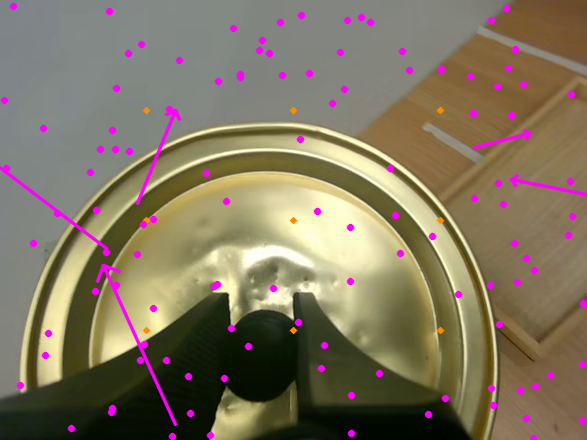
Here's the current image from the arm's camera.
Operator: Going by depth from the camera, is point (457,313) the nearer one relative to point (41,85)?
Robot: yep
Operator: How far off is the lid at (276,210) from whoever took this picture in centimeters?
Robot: 15.0
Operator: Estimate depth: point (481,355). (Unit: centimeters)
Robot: 13.1
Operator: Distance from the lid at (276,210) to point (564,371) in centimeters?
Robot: 29.8
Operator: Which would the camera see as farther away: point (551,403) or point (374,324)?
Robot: point (551,403)
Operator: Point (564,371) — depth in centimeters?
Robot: 29.1
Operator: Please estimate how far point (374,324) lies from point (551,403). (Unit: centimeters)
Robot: 25.0
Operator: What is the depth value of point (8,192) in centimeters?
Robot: 25.6
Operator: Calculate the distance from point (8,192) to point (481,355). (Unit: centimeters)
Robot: 31.3
